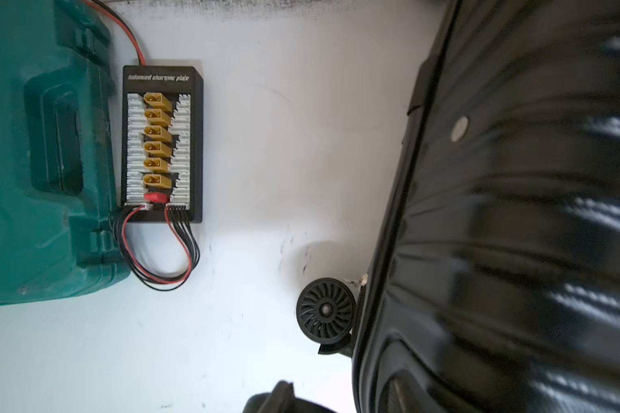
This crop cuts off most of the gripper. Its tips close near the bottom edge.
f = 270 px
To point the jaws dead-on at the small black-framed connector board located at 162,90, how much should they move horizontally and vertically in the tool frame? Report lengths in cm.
Go 16.8 centimetres left and 9.2 centimetres up.
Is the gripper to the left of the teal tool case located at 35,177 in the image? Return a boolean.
False
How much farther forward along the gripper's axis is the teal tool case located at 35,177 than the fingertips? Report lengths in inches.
Roughly 6.0 inches.
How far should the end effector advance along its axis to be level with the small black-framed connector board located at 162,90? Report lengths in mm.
Roughly 222 millimetres.
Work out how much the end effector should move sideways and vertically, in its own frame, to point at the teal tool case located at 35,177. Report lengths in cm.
Go 24.5 centimetres left and 3.3 centimetres up.
